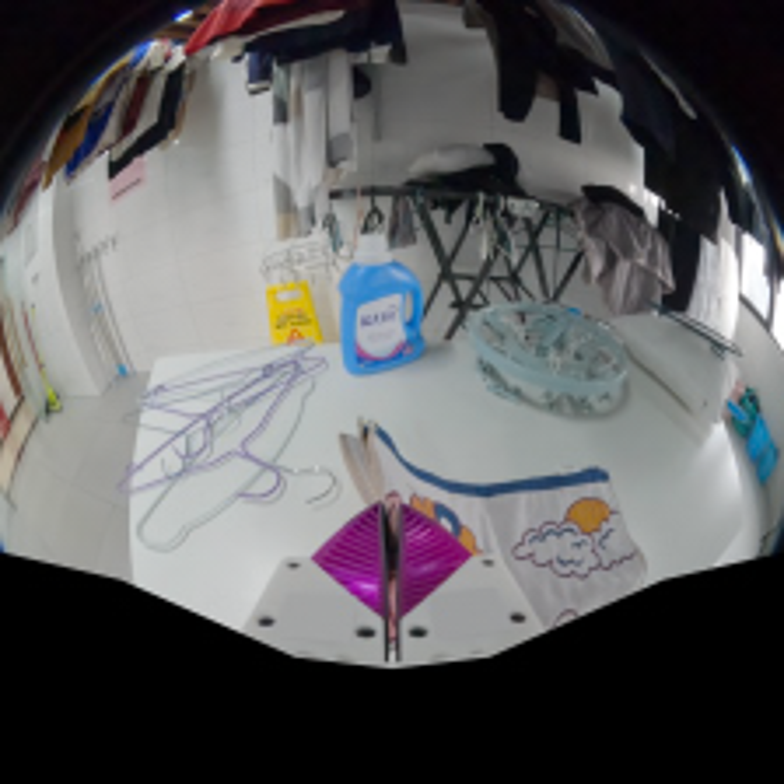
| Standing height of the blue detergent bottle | 21 cm. |
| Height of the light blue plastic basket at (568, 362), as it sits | 7 cm. |
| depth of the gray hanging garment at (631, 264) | 85 cm. |
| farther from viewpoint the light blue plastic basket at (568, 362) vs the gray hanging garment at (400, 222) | The gray hanging garment. |
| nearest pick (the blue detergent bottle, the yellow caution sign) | The blue detergent bottle. |
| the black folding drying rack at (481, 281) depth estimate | 106 cm. |
